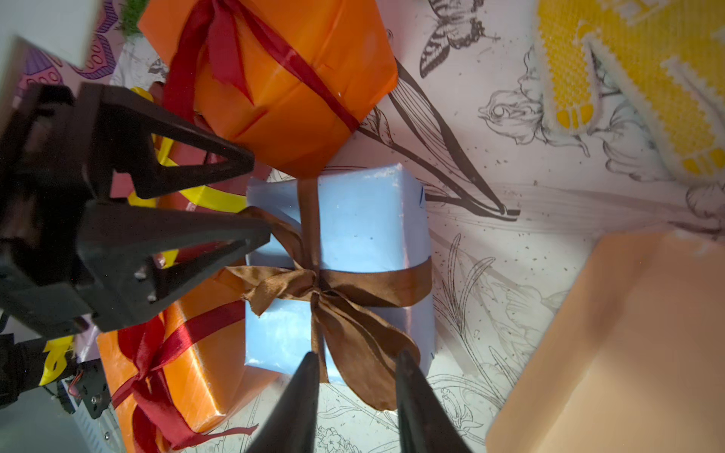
<question>Which of the brown ribbon at column 363, row 342 or the yellow-dotted glove at column 655, row 43 could be slid right, as the camera sees it, without getting any closer to the other?</question>
<answer>the yellow-dotted glove</answer>
<question>If y counts upward from the bottom of the image, does min(y of the yellow-dotted glove at column 655, row 43, y of the brown ribbon at column 363, row 342) equal the y of the yellow-dotted glove at column 655, row 43?</question>
<answer>no</answer>
<question>Would a person facing the camera see the yellow-dotted glove at column 655, row 43 to the left of the brown ribbon at column 363, row 342?</question>
<answer>yes</answer>
